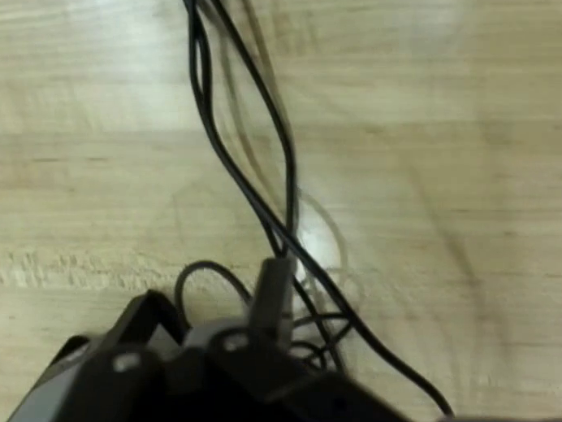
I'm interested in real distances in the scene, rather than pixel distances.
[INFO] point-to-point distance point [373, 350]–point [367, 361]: 0.008 metres
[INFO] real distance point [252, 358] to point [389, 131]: 0.142 metres
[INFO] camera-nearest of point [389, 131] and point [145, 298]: point [389, 131]
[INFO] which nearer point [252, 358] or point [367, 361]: point [252, 358]
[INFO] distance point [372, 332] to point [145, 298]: 0.105 metres
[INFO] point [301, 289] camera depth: 0.262 metres
